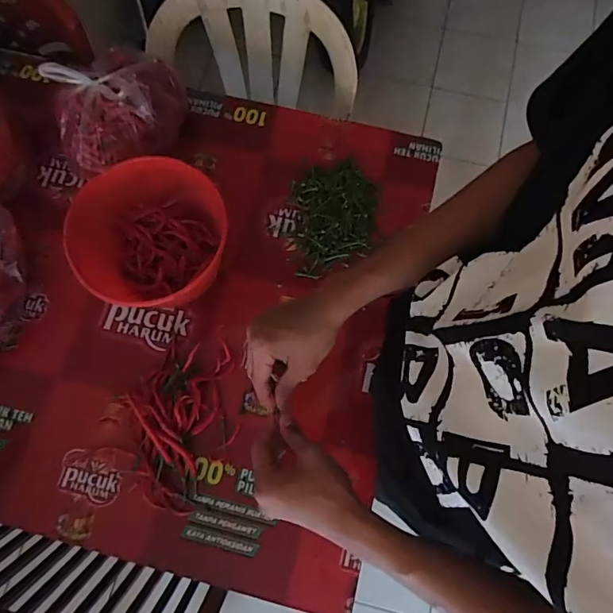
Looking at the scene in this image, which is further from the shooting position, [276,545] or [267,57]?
[267,57]

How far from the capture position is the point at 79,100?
739mm

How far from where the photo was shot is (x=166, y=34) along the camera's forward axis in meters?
0.930

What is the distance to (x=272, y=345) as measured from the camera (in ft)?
1.480

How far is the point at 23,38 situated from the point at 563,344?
1.249 meters

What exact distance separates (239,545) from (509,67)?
6.566 ft

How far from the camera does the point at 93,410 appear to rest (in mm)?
718

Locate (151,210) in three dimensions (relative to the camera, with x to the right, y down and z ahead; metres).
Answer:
(-0.254, -0.156, 0.737)

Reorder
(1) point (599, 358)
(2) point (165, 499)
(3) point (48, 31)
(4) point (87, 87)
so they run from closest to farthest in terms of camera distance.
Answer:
(1) point (599, 358), (2) point (165, 499), (4) point (87, 87), (3) point (48, 31)

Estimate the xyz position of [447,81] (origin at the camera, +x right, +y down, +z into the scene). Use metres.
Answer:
(0.570, -0.910, 1.823)

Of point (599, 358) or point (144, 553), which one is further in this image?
point (144, 553)

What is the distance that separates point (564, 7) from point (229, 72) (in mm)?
1613

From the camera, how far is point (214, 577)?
2.110 feet

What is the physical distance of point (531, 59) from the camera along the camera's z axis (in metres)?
1.835

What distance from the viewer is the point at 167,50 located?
0.957 m

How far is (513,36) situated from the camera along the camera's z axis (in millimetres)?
1847

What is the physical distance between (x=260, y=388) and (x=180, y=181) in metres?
0.399

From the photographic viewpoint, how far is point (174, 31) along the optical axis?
92.8 cm

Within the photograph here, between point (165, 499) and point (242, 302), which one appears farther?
point (242, 302)

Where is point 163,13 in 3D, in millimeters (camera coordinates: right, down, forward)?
(-283, -583, 897)

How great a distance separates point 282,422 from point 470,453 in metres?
0.233

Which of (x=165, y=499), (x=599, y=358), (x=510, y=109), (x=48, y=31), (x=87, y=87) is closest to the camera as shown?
(x=599, y=358)

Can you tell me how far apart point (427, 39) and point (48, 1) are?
144.2 cm
